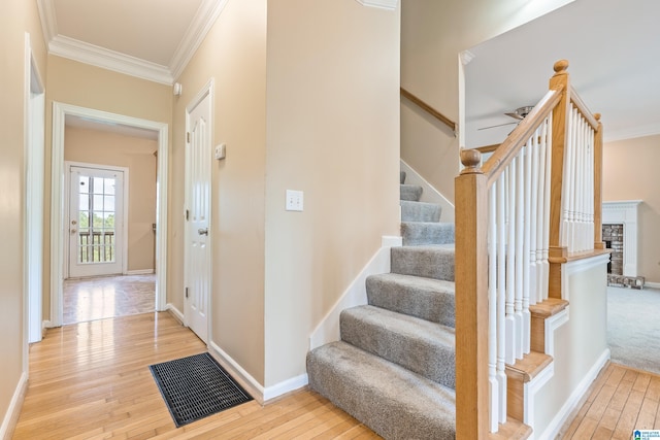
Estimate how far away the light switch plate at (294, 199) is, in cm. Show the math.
Edge pixels: (294, 190), (294, 211)
True span ~ 12.8 cm
Apparent span = 211 - 190 = 21 px
Focal length ~ 310 px
Depth = focal length * true span / apparent span = 310 * 12.8 / 21 = 189.0 cm
